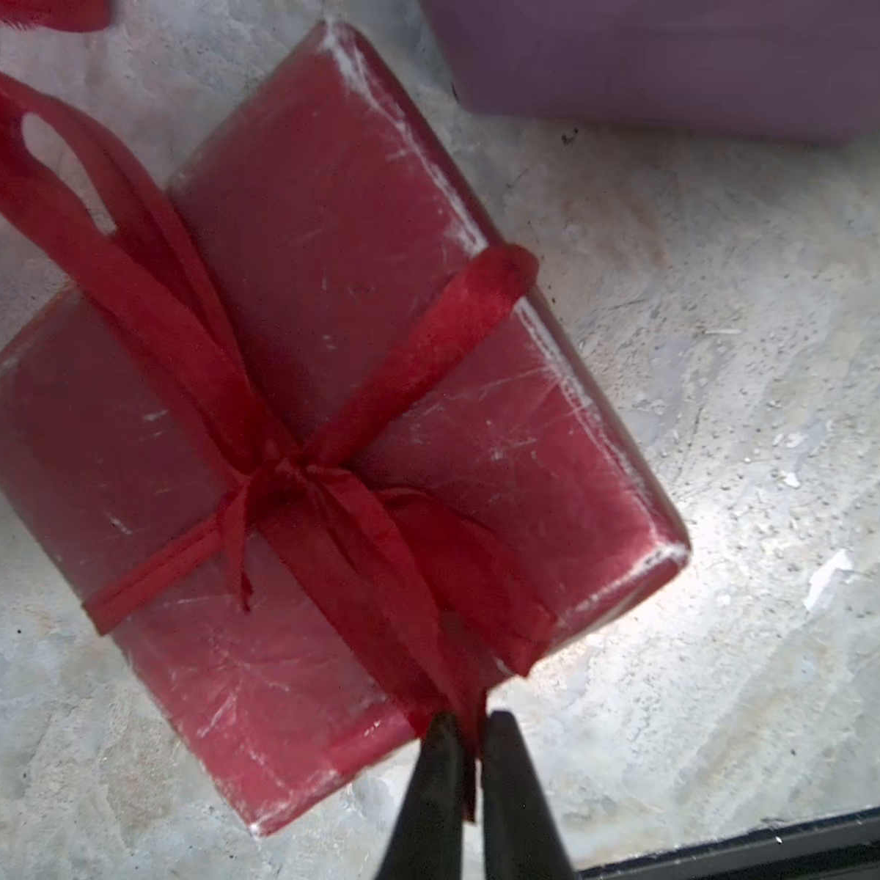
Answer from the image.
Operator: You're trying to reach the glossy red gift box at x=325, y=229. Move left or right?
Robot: Left.
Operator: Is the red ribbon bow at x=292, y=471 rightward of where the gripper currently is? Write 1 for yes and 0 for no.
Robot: 0
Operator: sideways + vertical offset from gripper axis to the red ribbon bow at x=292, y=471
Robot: 3.9 centimetres left, then 3.6 centimetres up.
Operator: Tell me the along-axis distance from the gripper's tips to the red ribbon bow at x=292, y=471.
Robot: 3.2 centimetres.
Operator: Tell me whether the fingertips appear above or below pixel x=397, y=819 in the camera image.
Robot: Above.
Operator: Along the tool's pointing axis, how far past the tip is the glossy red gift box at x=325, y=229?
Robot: 5.2 centimetres.
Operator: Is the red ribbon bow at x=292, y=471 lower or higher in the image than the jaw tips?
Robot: Higher.
